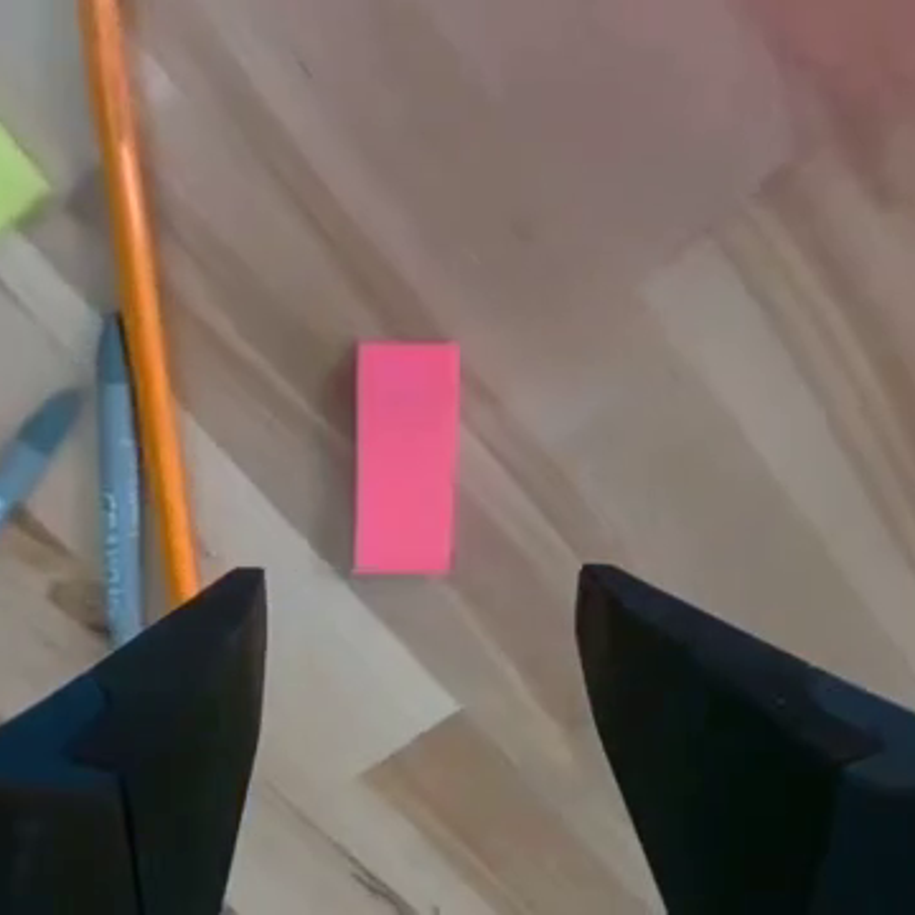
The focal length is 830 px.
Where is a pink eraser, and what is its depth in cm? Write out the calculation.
Location: (407, 385)
Edges: (407, 344), (407, 573)
Size in the image = 573 - 344 = 229 px
True size ≈ 5.0 cm
Depth = focal length × true size / size in the image = 830 × 5.0 / 229 = 18.1 cm
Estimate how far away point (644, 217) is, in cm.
16.4
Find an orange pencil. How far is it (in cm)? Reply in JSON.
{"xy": [171, 481], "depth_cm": 17.9}
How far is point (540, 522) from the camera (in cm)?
18.5
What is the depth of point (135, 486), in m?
0.182
